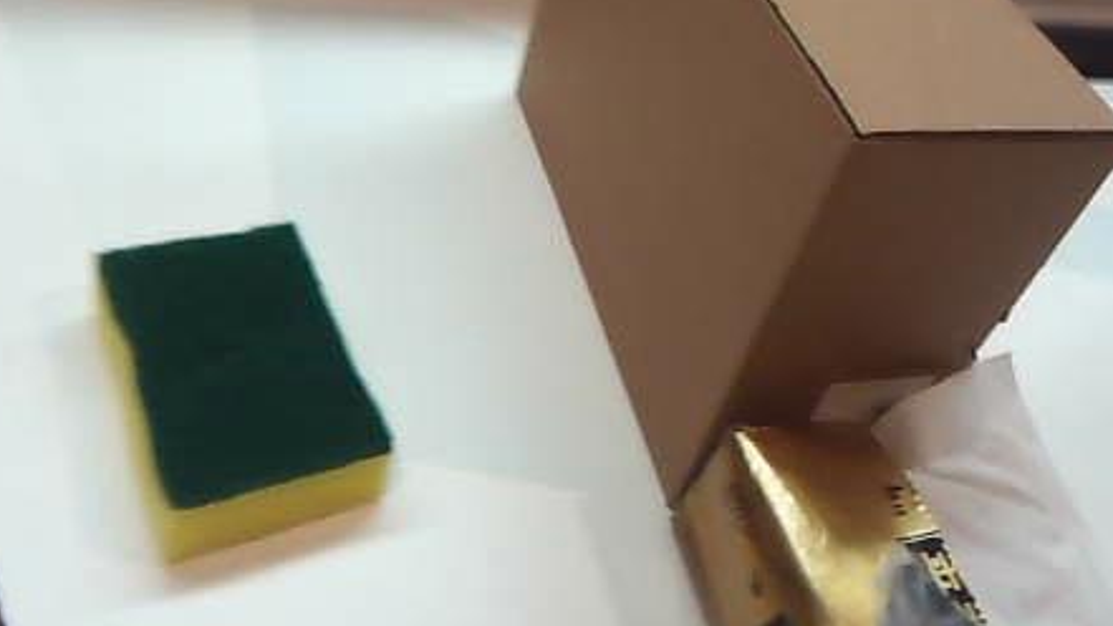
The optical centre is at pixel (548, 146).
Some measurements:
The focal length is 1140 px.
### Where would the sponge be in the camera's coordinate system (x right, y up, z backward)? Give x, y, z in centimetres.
-8.7, -8.8, -34.9

